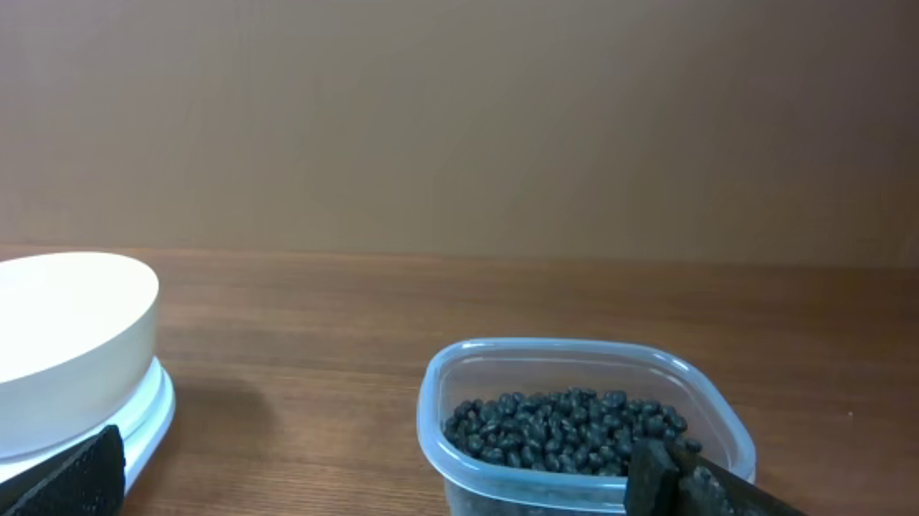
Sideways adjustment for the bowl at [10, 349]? 26.8 centimeters to the left to line up with the bowl at [10, 349].
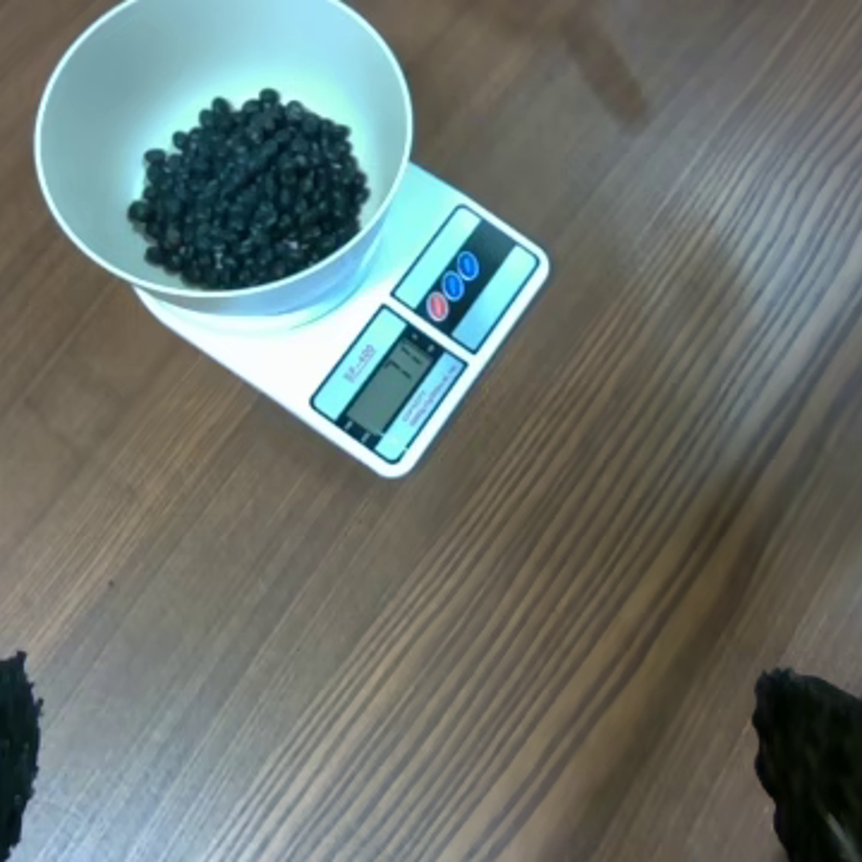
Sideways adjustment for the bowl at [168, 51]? 12.2 centimeters to the left to line up with the bowl at [168, 51].
